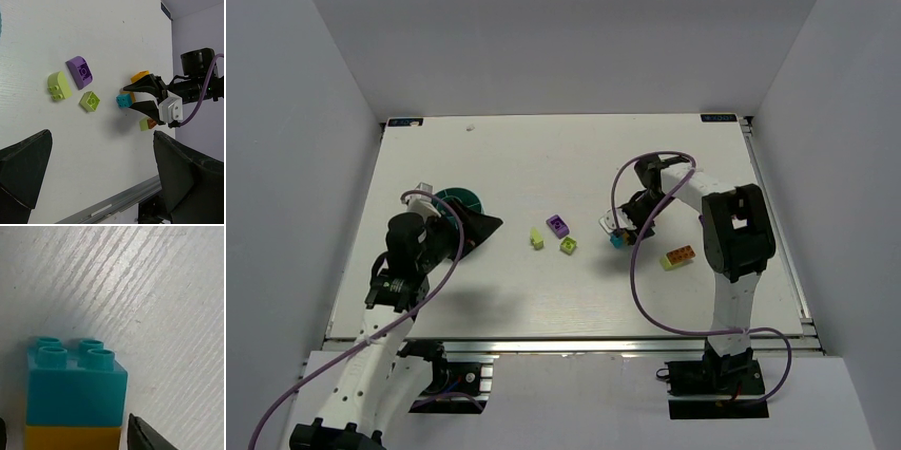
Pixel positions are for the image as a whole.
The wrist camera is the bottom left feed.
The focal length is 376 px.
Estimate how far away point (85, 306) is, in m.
0.142
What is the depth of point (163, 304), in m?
0.147
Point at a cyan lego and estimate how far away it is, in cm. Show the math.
Location: (73, 386)
Edges: (28, 381), (125, 384)
Span in pixels = sqrt((125 - 28)^2 + (384 - 381)^2) = 97 px
Actual span ≈ 3.1 cm
Depth = focal length * actual span / span in pixels = 376 * 3.1 / 97 = 12.0 cm
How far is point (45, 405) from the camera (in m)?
0.118
